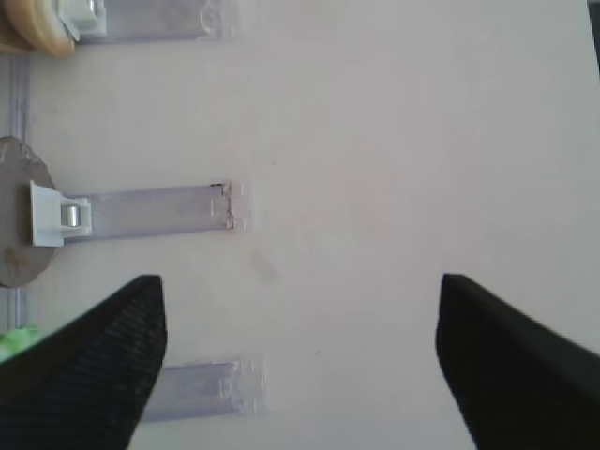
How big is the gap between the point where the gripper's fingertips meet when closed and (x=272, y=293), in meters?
0.21

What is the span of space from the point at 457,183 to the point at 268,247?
0.15 meters

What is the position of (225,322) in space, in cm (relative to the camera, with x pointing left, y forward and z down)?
(5.5, 32.5, 8.0)

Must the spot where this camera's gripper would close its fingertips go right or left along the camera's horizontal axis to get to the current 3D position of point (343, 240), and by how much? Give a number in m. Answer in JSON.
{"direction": "right", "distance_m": 0.030}

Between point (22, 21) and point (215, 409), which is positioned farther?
point (215, 409)

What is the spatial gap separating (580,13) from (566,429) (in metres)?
0.39

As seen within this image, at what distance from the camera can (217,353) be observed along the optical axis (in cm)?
32.2

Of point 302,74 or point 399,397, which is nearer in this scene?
point 399,397

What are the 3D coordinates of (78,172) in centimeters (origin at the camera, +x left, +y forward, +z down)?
(16.3, 33.5, -2.8)

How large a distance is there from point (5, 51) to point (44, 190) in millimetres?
95

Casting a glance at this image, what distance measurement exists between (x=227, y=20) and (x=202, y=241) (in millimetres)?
170

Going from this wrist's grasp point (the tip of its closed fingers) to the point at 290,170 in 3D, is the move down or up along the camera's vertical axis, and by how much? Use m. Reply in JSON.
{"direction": "up", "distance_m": 0.055}

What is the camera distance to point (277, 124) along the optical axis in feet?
1.13

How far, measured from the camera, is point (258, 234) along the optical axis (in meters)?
0.33

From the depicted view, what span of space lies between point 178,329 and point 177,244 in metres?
0.06

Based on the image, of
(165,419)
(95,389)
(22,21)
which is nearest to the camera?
(95,389)

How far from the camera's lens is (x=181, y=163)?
0.34m

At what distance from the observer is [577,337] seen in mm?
334

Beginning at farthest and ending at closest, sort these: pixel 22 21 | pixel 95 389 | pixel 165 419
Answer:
pixel 165 419 > pixel 22 21 > pixel 95 389

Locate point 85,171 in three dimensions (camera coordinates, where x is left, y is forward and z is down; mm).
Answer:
(158, 335, -29)

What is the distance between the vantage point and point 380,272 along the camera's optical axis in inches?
13.12

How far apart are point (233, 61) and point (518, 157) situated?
0.744ft

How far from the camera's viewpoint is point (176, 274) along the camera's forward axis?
328 millimetres

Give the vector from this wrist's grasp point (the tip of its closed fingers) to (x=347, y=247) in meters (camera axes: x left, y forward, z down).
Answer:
(-0.033, 0.212, 0.002)

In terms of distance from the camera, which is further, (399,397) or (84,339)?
(399,397)

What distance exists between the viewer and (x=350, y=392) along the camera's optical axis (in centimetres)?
32.3

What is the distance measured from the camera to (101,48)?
1.136 ft
